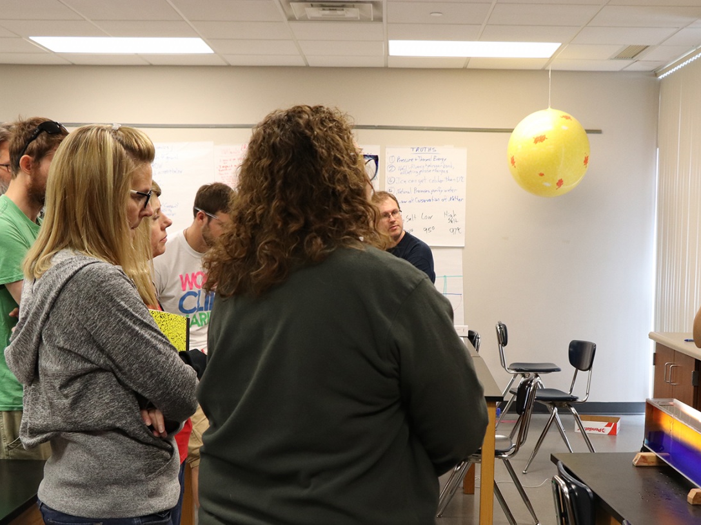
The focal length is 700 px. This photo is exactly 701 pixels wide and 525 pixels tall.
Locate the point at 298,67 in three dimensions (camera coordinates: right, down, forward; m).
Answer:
(-0.39, -1.50, 5.45)

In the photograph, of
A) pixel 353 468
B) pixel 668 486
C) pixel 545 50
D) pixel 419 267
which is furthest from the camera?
pixel 545 50

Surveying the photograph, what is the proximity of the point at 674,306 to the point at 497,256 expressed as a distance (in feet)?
4.41

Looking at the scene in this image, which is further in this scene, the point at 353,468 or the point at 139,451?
the point at 139,451

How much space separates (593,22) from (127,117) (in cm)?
349

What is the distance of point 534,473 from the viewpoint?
4.02 m

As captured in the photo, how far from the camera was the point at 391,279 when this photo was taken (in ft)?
3.47

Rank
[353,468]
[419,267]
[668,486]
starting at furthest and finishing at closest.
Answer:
1. [419,267]
2. [668,486]
3. [353,468]

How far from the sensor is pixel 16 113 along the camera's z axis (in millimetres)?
5530

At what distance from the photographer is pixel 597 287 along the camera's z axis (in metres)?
5.40

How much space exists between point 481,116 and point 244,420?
463 cm

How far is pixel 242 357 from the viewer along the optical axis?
3.72 feet

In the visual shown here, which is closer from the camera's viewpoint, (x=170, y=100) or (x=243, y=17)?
(x=243, y=17)

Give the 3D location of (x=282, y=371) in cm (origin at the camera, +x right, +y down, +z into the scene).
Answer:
(-10, 17, 109)

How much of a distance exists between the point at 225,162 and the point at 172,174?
41 cm

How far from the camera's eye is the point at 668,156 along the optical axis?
5076 mm

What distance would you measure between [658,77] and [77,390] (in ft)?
17.0

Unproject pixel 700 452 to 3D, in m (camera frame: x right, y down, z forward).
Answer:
(0.76, 0.41, 1.48)

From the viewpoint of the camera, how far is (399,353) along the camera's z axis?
106cm

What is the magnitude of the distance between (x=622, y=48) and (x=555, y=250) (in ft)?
5.15

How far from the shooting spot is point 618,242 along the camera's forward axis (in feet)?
17.6

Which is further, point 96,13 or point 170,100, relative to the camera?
point 170,100

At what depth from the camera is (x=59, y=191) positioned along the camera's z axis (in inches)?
52.4
